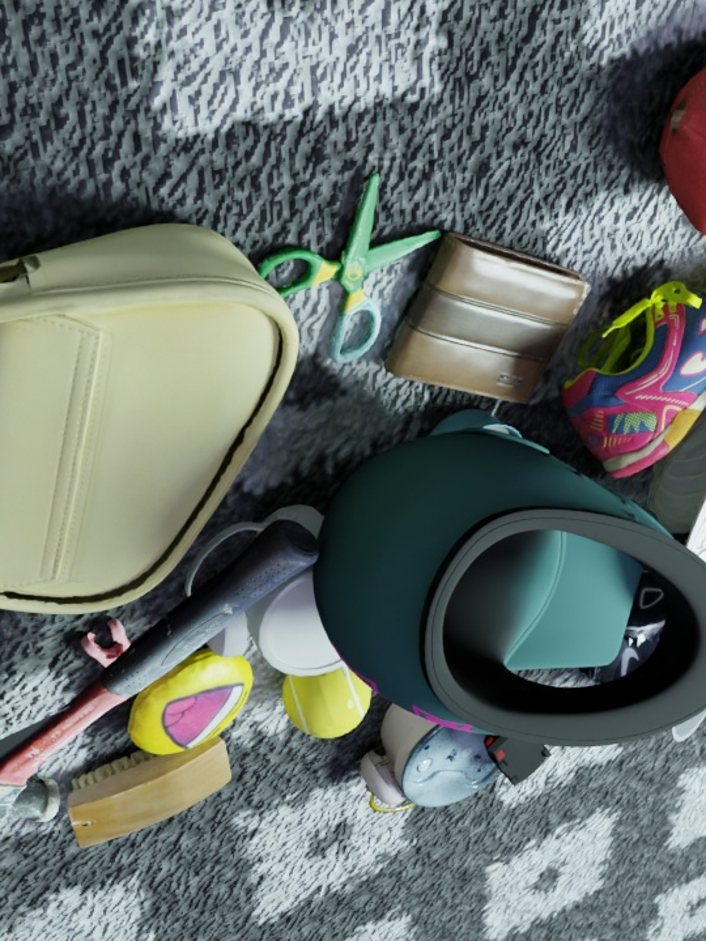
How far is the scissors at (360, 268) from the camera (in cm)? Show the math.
Edge pixels: (260, 276), (379, 174)
Physical size parallel to the image plane ≈ 9.4 cm
Size in the image = √((379 − 260)² + (276 − 174)²) = 157 px
Focal length ≈ 1200 px
Depth = focal length × physical size ÷ size in the image = 1200 × 9.4 ÷ 157 = 71.8 cm
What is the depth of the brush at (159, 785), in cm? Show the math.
Edge pixels: (69, 817), (228, 757)
Physical size parallel to the image plane ≈ 12.3 cm
Size in the image = √((228 − 69)² + (817 − 757)²) = 170 px
Depth = focal length × physical size ÷ size in the image = 1200 × 12.3 ÷ 170 = 86.8 cm
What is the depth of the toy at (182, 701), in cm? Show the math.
Edge pixels: (134, 744), (248, 661)
Physical size parallel to the image plane ≈ 9.8 cm
Size in the image = √((248 − 134)² + (744 − 661)²) = 141 px
Depth = focal length × physical size ÷ size in the image = 1200 × 9.8 ÷ 141 = 83.4 cm
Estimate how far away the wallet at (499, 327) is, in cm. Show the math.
Edge pixels: (411, 299), (555, 353)
Physical size parallel to the image plane ≈ 10.1 cm
Size in the image = √((555 − 411)² + (353 − 299)²) = 154 px
Depth = focal length × physical size ÷ size in the image = 1200 × 10.1 ÷ 154 = 78.7 cm
